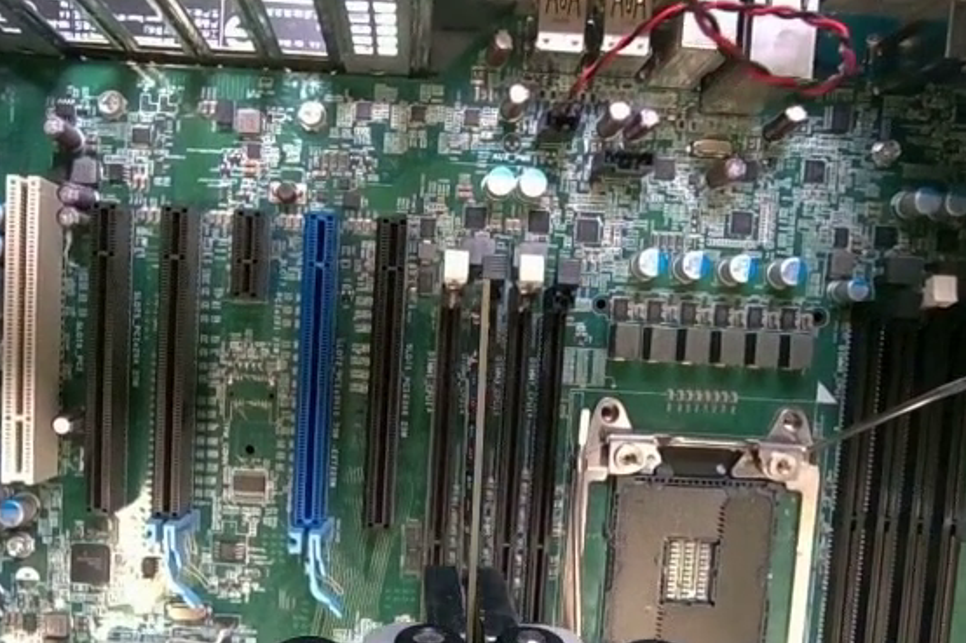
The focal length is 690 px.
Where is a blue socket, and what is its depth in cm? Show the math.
Pixel: (318, 377)
Endpoints: (313, 213), (313, 596)
Size in the image = 596 - 213 = 383 px
Real size ≈ 10.7 cm
Distance from the camera = focal length × real size / size in the image = 690 × 10.7 / 383 = 19.3 cm
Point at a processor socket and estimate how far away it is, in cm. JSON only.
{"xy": [698, 551], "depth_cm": 20.8}
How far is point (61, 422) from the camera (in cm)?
19.0
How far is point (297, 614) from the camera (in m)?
0.208
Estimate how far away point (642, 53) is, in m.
0.182
